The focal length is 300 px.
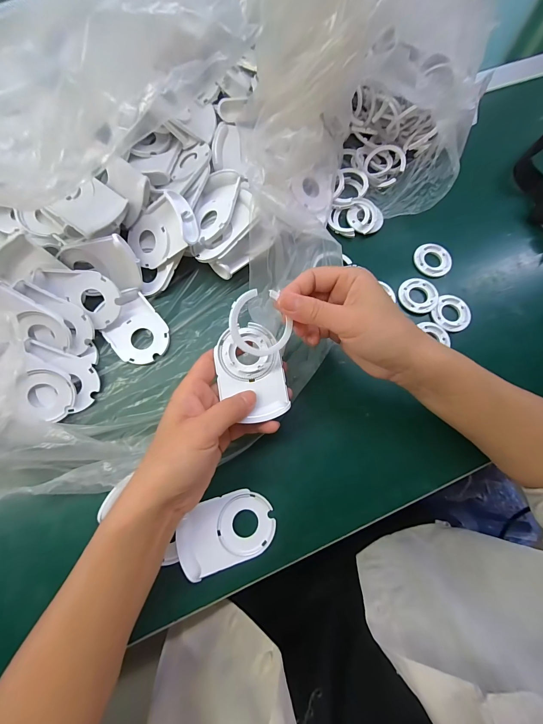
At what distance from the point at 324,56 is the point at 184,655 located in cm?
62.7

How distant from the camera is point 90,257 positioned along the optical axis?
311 millimetres

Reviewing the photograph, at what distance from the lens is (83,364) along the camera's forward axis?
30.3 centimetres

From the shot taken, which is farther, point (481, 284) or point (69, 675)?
point (481, 284)

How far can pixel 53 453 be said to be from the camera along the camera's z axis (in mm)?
255

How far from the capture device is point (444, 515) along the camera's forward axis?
957mm

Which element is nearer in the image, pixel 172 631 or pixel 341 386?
pixel 341 386

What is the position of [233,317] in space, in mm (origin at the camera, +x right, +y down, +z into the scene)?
(-27, -32, 220)

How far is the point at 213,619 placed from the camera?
0.342 meters

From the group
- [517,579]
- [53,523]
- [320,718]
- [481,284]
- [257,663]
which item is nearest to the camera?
[320,718]

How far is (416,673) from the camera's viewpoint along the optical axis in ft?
0.625

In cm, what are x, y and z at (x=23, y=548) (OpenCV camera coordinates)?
(-22.1, 16.6, 26.9)

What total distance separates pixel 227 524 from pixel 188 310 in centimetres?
22.0

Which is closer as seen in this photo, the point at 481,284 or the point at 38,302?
the point at 38,302

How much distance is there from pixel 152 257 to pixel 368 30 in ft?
0.906

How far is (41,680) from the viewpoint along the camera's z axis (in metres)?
0.191

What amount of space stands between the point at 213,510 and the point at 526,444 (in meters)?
0.263

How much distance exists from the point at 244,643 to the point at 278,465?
164 millimetres

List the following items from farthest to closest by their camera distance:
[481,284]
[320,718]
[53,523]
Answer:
[481,284] → [53,523] → [320,718]

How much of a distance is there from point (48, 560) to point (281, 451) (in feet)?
0.749

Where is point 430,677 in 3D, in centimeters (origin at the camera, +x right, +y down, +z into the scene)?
(9.7, 19.4, 18.5)

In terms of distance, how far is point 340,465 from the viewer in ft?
0.984

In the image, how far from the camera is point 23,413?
27.7 cm
